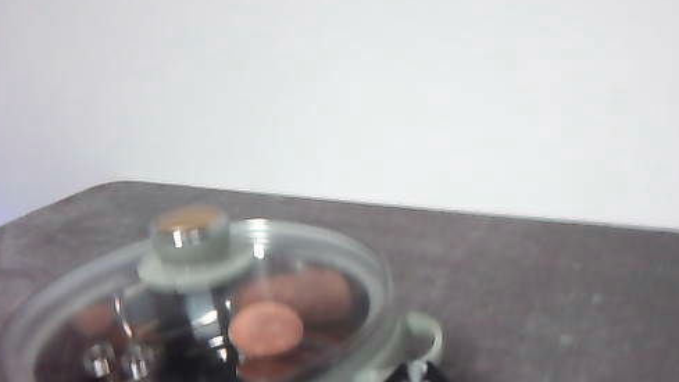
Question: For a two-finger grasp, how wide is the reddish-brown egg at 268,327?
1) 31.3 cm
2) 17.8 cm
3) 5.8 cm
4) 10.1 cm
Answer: 3

